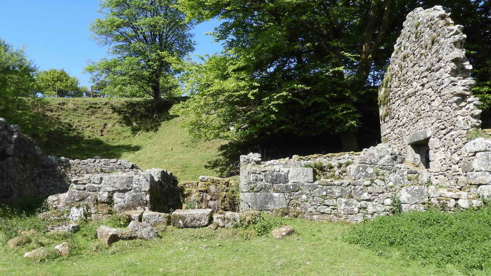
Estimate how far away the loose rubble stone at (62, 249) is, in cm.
606.1
